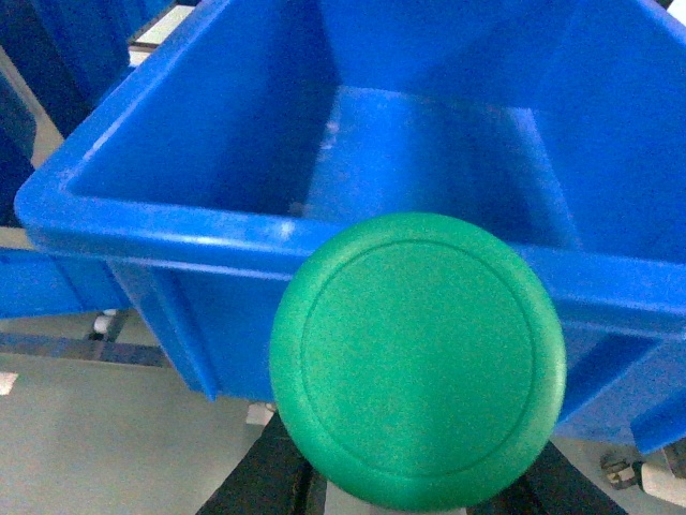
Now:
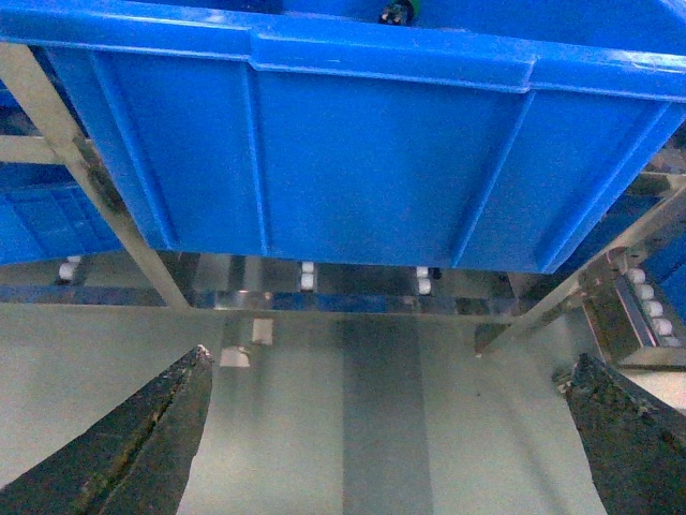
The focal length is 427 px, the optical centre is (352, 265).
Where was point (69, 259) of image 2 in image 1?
[105, 312]
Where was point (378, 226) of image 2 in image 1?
hidden
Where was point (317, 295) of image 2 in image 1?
hidden
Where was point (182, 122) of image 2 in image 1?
[239, 310]
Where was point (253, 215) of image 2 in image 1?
hidden
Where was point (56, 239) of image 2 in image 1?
[93, 293]
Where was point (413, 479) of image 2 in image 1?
out of view
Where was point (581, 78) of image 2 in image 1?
out of view
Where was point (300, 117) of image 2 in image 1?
hidden
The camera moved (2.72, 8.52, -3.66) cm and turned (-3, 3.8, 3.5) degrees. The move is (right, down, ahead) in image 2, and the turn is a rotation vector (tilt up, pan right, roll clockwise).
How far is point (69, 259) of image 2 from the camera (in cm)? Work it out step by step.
Same point in image 1: (105, 312)
Lens distortion: small
With the camera's turn undone = (105, 312) rotated by (3, -3.8, -3.5) degrees = (70, 307)
Shift in y = 307 − 259 = 48 px
Pixels from centre = 307 − 265 = 42 px
Depth = (focal length × move down − pixels from centre × move ahead) ÷ shift = (427 × 8.52 − 42 × (-3.66)) ÷ 48 = (3638.04 − (-153.72)) ÷ 48 = 3791.76 ÷ 48 = 79.0 cm
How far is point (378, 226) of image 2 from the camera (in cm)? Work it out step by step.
Same point in image 1: hidden, so can't triangulate
Depth by eye ≈ 27.8 cm
